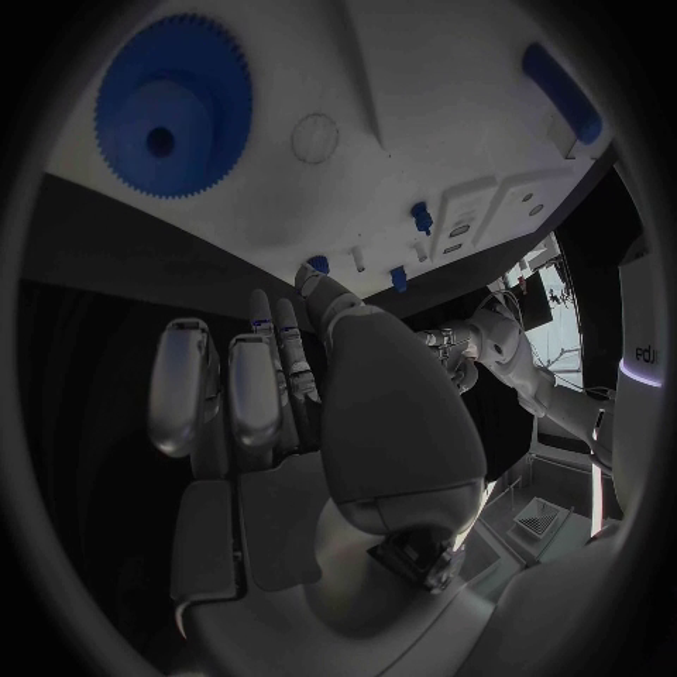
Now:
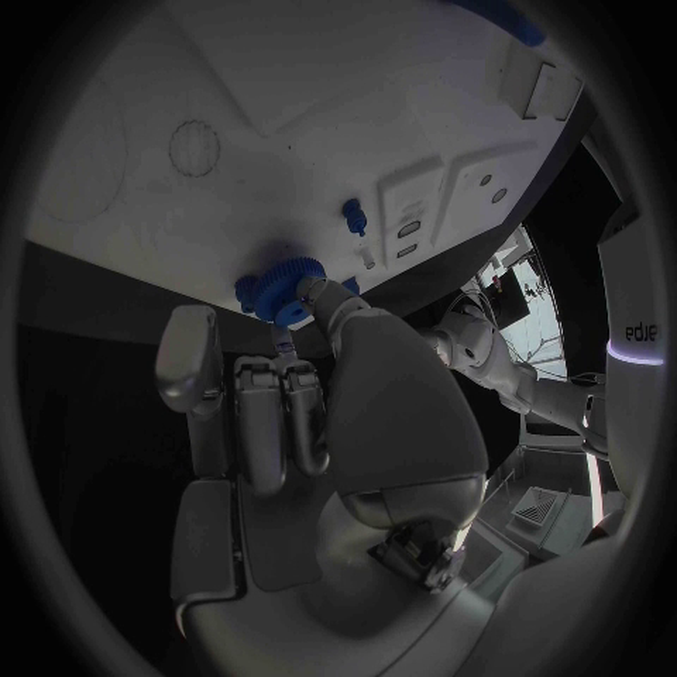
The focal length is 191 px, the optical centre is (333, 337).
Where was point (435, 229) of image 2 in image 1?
[478, 232]
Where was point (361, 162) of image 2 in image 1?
[437, 176]
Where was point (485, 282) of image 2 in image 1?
[511, 282]
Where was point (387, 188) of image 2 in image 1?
[452, 197]
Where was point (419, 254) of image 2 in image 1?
[461, 252]
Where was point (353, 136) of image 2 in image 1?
[437, 155]
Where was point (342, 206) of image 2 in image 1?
[411, 207]
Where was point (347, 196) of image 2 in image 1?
[417, 200]
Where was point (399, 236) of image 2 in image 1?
[450, 236]
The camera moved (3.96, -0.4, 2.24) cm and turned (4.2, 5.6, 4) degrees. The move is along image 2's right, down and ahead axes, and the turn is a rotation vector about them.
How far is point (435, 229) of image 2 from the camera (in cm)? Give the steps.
Same point in image 1: (478, 232)
Lens distortion: too large to triangulate
Estimated depth ≈ 18.4 cm
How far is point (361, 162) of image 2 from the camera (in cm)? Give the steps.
Same point in image 1: (437, 176)
Lens distortion: too large to triangulate
Estimated depth ≈ 9.7 cm
